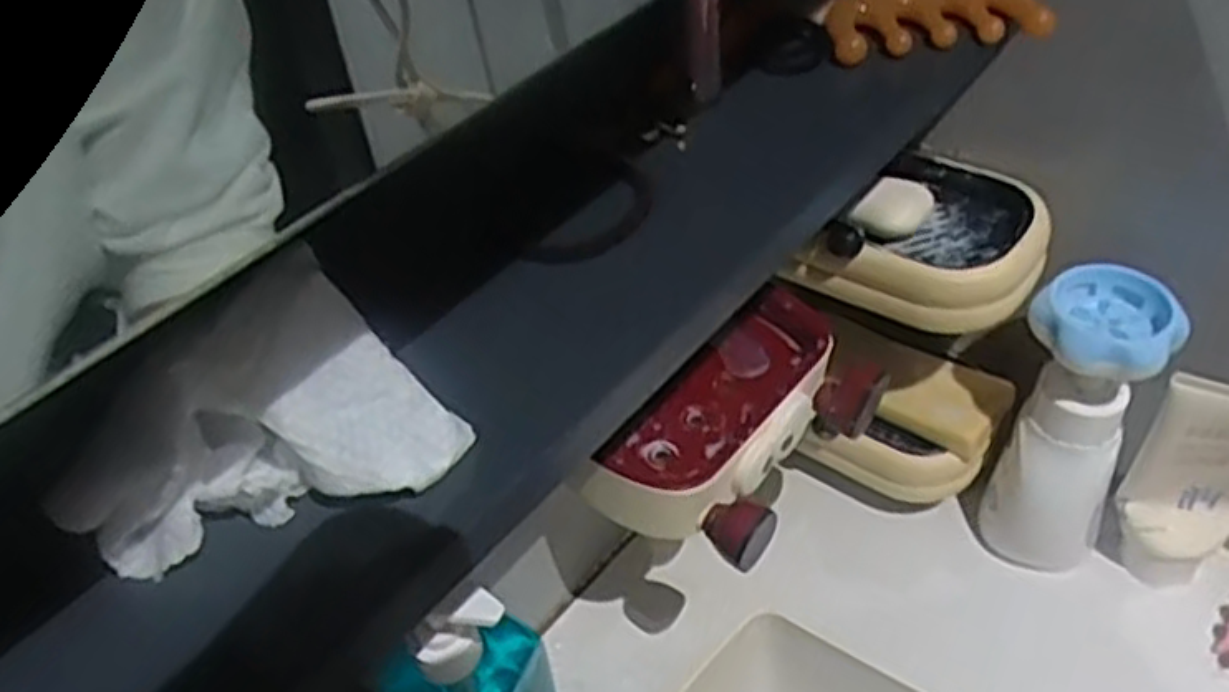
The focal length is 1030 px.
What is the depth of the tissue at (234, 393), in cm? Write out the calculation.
Edge pixels: (118, 575), (379, 337)
Real size ≈ 9.8 cm
Size in the image = √((379 - 118)² + (575 - 337)²) = 353 px
Depth = focal length · real size / size in the image = 1030 · 9.8 / 353 = 28.6 cm
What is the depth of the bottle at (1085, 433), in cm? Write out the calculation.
Edge pixels: (1135, 269), (1001, 559)
Real size ≈ 18.0 cm
Size in the image = √((1135 - 1001)² + (559 - 269)²) = 319 px
Depth = focal length · real size / size in the image = 1030 · 18.0 / 319 = 58.1 cm
